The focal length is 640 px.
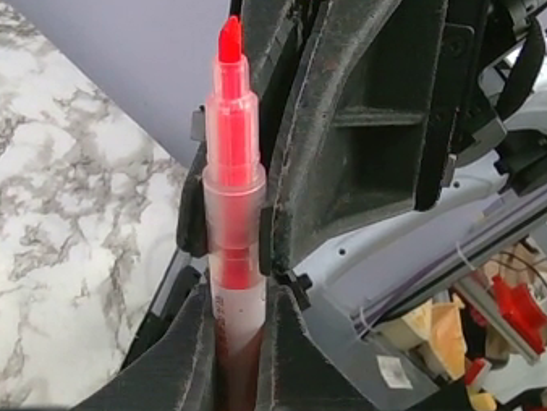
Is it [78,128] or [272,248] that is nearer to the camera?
[272,248]

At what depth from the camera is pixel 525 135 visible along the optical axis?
0.46 m

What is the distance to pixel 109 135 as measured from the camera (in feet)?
2.38

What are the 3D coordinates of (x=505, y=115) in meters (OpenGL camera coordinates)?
(0.116, 0.045, -0.317)

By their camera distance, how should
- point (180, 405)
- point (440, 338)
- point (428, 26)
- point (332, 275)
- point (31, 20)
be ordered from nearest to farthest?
point (180, 405), point (428, 26), point (332, 275), point (31, 20), point (440, 338)

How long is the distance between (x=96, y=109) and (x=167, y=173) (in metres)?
0.11

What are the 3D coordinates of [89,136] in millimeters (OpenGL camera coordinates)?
(-201, 75, -697)

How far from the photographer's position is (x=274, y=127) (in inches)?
4.90

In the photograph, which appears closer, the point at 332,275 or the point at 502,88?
the point at 502,88

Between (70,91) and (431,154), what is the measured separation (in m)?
0.63

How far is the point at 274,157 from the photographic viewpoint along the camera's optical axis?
111 millimetres

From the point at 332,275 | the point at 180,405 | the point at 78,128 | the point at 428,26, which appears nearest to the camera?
the point at 180,405

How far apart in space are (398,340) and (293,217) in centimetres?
87.1

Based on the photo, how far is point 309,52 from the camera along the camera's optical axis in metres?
0.12

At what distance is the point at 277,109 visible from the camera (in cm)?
12.6

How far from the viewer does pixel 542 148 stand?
457mm

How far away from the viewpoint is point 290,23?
131 mm

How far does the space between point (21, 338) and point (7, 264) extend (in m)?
0.07

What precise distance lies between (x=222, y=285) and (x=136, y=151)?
2.172 feet

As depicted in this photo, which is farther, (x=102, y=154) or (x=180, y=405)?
(x=102, y=154)

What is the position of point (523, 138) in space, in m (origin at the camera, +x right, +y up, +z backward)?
(0.184, 0.049, -0.465)

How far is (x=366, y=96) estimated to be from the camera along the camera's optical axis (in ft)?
0.54

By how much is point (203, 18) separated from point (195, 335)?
693mm
